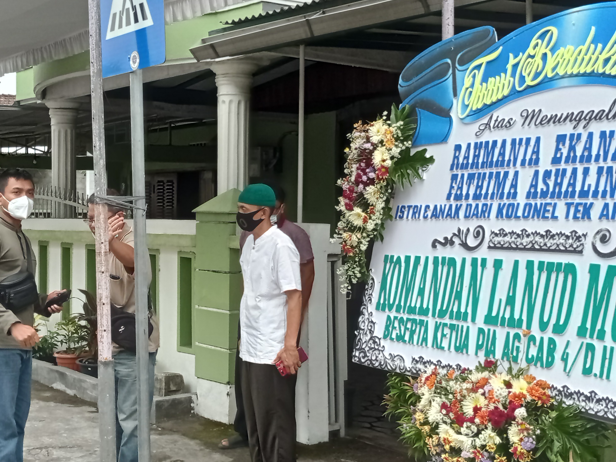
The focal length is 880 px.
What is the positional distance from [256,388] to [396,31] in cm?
268

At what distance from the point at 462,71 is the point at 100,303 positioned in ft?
6.57

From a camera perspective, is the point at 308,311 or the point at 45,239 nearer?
the point at 308,311

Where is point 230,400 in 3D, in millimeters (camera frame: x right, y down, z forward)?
(-558, 1219, 6347)

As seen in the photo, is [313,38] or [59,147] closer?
[313,38]

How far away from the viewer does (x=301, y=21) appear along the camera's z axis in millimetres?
5643

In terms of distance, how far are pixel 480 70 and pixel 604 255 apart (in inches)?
40.5

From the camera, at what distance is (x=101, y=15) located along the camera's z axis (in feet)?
10.0

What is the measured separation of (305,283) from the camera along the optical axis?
5333 mm

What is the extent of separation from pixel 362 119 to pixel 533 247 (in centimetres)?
723

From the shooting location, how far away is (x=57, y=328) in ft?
26.5

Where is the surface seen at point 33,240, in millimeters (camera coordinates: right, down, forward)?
(-2835, 100, 8898)

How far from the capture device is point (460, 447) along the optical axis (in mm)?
3629

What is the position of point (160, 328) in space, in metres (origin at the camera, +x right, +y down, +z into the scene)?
(-1.23, 0.82, 7.32)

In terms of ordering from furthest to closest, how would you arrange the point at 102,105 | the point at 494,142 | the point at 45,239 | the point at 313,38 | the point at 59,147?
the point at 59,147 > the point at 45,239 > the point at 313,38 > the point at 494,142 > the point at 102,105

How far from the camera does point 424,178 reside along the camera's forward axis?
4.18 metres

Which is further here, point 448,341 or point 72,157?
point 72,157

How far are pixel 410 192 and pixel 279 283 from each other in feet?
3.04

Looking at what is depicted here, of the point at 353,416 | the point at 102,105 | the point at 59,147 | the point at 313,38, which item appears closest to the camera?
the point at 102,105

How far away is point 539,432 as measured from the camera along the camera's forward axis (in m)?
3.52

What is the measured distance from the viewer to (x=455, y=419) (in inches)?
145

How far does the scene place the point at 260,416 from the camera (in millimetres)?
4772

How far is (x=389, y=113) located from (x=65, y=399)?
375 cm
